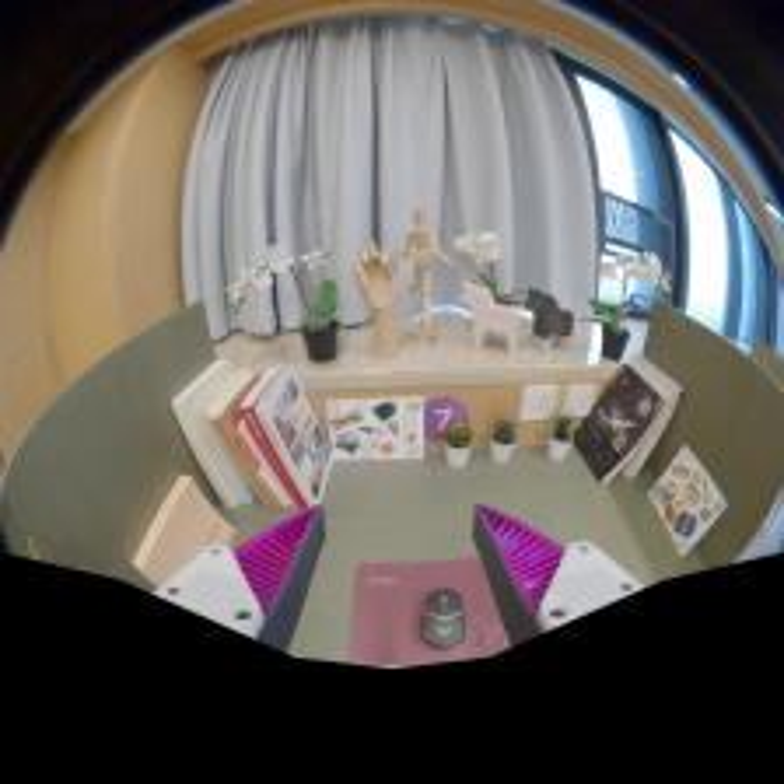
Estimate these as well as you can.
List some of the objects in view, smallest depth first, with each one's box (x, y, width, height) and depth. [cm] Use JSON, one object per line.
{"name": "black computer mouse", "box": [420, 588, 46, 60], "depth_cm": 31.9}
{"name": "book", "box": [133, 476, 101, 108], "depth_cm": 39.9}
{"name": "maroon mouse pad", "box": [350, 560, 161, 105], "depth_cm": 40.1}
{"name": "book", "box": [206, 368, 81, 143], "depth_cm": 47.0}
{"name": "book", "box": [242, 368, 90, 140], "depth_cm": 51.1}
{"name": "white orchid plant", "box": [228, 242, 108, 90], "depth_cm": 51.9}
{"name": "book", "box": [172, 360, 80, 148], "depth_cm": 53.4}
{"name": "book", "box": [574, 368, 91, 115], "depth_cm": 58.2}
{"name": "wooden hand model", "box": [354, 242, 48, 115], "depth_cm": 58.9}
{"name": "small potted plant", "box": [444, 424, 28, 45], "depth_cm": 63.9}
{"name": "small potted plant", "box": [490, 420, 28, 42], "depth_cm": 64.0}
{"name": "white orchid plant", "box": [455, 231, 67, 73], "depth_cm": 65.0}
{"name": "small potted plant", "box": [550, 413, 24, 45], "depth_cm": 65.0}
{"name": "pink horse figurine", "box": [462, 284, 56, 70], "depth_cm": 65.2}
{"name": "wooden mannequin figure", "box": [402, 206, 56, 134], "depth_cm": 65.4}
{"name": "sticker sheet", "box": [326, 396, 98, 62], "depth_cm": 67.7}

